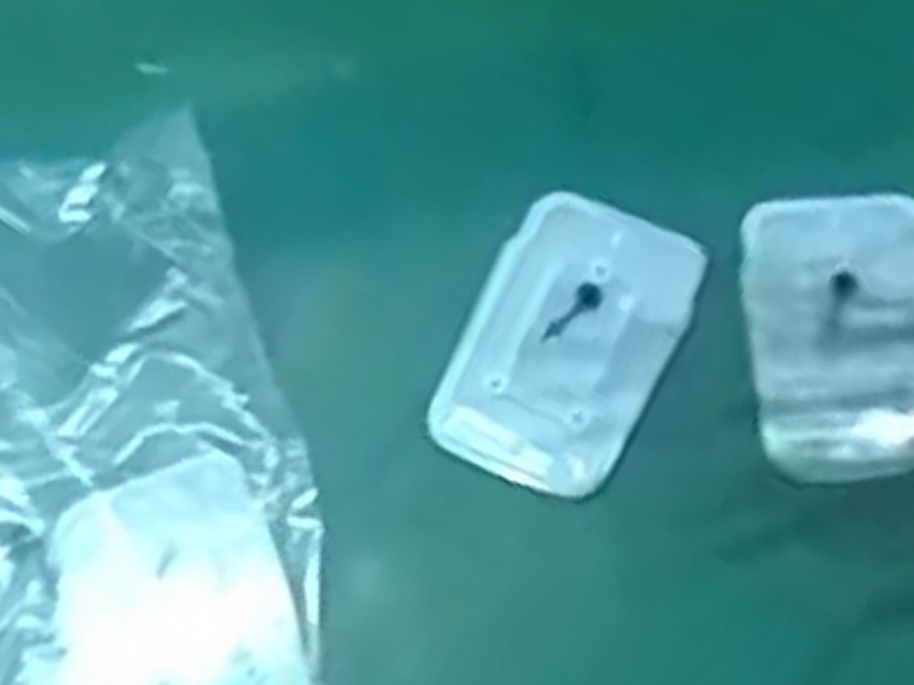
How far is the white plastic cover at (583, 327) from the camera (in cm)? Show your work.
Edge pixels: (632, 214), (508, 482)
Physical size ≈ 6.8 cm
Apparent size = √((632 - 508)² + (482 - 214)²) = 295 px
Focal length ≈ 1640 px
Distance from the camera = focal length × physical size / apparent size = 1640 × 6.8 / 295 = 37.8 cm
